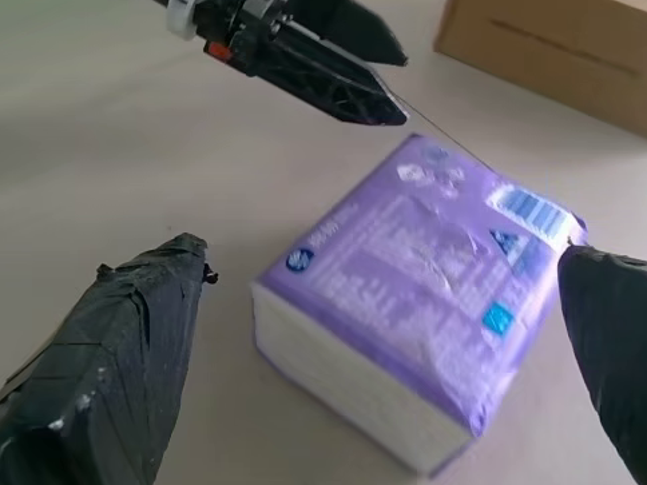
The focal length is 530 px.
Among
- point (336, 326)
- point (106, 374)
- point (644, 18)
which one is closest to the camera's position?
point (106, 374)

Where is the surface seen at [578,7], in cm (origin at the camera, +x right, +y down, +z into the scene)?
(17.5, -16.2, 35.4)

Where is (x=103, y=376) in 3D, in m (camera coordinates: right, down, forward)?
(-0.025, 0.015, 0.060)

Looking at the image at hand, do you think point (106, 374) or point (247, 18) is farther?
point (247, 18)

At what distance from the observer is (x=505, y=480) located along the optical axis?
0.206m

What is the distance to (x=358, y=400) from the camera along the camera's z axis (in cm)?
19.7

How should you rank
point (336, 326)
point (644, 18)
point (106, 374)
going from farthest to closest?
point (644, 18)
point (336, 326)
point (106, 374)

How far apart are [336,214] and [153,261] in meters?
0.130

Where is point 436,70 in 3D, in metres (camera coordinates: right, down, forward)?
(0.091, -0.139, 0.420)

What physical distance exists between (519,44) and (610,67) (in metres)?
0.066

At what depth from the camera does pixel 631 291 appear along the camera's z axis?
0.078 meters

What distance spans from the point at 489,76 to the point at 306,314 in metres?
0.316

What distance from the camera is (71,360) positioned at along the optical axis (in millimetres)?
61

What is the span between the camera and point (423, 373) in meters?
0.168

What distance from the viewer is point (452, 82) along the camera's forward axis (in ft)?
1.343

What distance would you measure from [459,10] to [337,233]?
0.282 meters

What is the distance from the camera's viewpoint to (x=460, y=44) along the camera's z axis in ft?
1.363

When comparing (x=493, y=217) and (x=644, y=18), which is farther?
(x=644, y=18)

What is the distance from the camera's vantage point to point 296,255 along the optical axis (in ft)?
0.641

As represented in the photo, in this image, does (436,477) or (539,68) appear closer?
(436,477)

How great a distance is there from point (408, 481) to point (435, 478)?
0.010 meters

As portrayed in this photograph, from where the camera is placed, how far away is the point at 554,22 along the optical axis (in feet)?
1.207

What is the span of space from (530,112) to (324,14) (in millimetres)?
195
